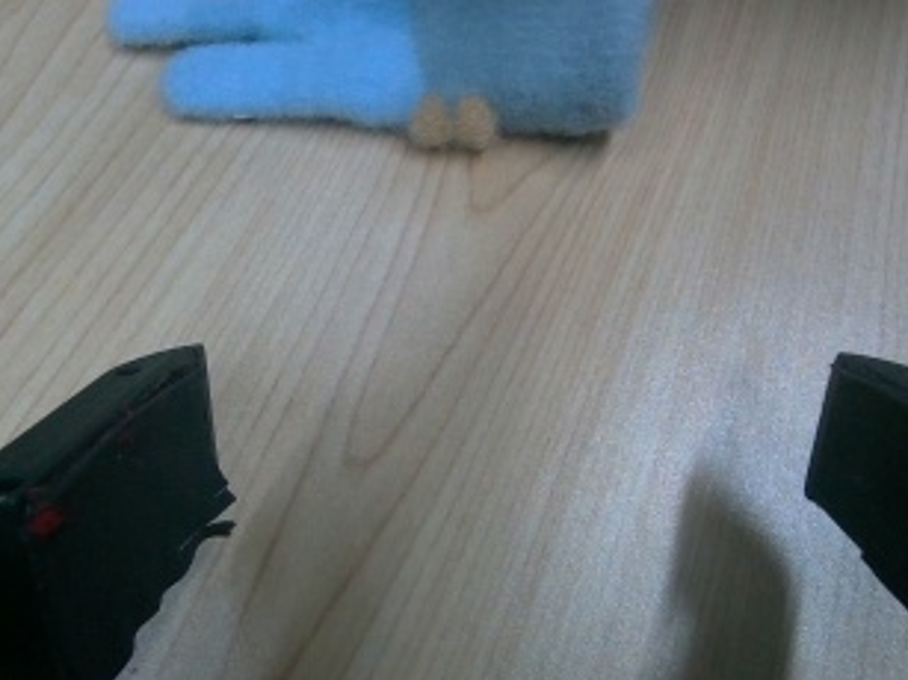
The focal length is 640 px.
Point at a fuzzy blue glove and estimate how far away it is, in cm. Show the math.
Pixel: (459, 69)
Edges: (167, 73), (640, 73)
Size in the image = 640 - 167 = 473 px
Actual size ≈ 10.3 cm
Depth = focal length · actual size / size in the image = 640 · 10.3 / 473 = 13.9 cm
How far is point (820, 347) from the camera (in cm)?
12.0
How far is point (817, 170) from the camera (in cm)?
13.9
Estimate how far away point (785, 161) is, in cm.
14.0
